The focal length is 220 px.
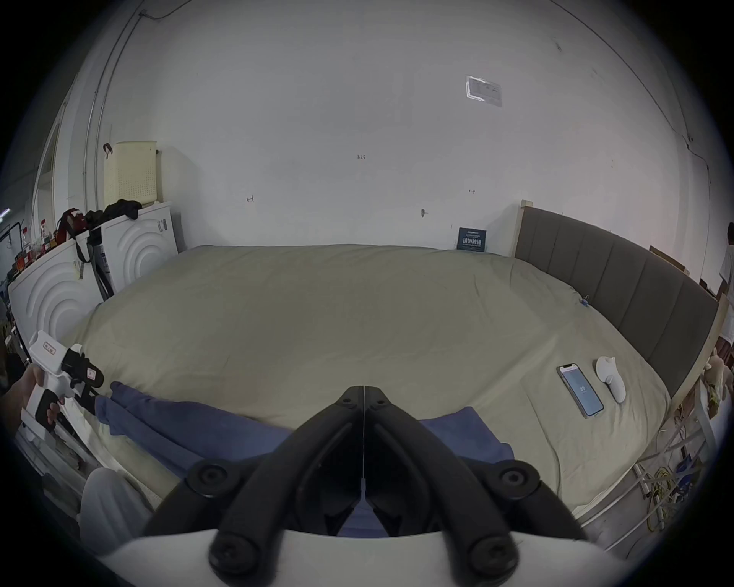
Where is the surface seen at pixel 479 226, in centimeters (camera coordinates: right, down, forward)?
(64.3, -38.9, 110.4)

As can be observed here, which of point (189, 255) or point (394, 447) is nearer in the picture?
point (394, 447)

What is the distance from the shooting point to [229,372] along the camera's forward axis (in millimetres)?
329

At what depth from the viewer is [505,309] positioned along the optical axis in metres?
0.539

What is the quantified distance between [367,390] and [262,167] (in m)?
1.290

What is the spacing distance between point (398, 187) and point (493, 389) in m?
1.017

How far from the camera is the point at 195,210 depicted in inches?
42.24

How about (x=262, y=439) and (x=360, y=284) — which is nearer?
(x=262, y=439)

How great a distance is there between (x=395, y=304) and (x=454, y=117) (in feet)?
3.497

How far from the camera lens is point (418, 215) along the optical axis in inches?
43.20

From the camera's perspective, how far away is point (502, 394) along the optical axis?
12.06 inches

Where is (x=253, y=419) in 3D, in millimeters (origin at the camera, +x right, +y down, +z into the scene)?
(-168, 185, 259)

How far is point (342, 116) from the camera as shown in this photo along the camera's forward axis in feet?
2.831

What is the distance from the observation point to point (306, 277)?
70.0 centimetres

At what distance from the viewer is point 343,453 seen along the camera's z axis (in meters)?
0.070

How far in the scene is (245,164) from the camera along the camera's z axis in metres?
0.967

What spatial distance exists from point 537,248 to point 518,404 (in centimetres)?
91.2

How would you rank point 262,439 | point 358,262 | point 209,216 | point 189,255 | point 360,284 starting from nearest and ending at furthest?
point 262,439
point 360,284
point 358,262
point 189,255
point 209,216

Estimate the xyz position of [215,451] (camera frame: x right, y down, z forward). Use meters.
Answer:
(-0.187, 0.196, 0.177)

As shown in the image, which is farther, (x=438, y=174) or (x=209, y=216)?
(x=209, y=216)

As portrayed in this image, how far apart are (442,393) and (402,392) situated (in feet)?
0.219

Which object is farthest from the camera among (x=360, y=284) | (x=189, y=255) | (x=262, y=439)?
(x=189, y=255)

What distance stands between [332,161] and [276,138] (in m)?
0.351
